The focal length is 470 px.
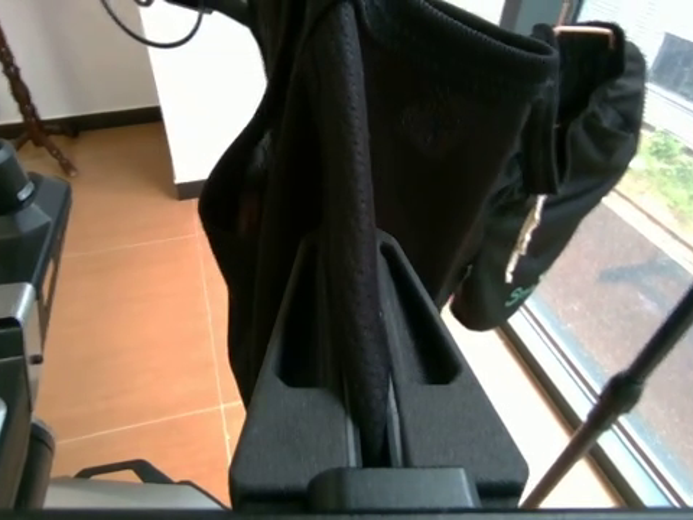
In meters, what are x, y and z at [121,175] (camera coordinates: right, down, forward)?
(-1.044, -0.392, 2.080)

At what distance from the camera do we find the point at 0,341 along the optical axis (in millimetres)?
435

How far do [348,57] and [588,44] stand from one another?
61.6 cm

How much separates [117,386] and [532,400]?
1.204 m

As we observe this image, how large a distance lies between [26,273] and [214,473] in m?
0.853

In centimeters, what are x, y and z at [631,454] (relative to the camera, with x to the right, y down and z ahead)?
(73.2, 50.1, 123.8)

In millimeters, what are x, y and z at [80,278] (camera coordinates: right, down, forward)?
(-968, 66, 1610)

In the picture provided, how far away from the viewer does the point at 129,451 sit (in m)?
1.170

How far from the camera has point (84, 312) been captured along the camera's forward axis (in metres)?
1.497

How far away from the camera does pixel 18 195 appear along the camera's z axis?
1.803 feet

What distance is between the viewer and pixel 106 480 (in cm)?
96.7

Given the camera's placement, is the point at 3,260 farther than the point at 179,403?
No

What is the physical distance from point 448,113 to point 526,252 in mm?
599

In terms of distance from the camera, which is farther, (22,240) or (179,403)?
(179,403)

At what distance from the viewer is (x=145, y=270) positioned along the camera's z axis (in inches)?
64.88

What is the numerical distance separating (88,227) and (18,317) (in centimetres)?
155.5

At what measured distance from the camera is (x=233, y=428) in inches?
48.82

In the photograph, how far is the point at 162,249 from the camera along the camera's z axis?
68.32 inches

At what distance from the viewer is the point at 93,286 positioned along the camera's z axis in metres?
1.579

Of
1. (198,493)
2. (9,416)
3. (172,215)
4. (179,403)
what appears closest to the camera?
(9,416)

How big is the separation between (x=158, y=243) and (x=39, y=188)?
1.211 meters

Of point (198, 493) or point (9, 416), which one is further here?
point (198, 493)

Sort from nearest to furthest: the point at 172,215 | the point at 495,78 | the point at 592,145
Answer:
the point at 495,78, the point at 592,145, the point at 172,215
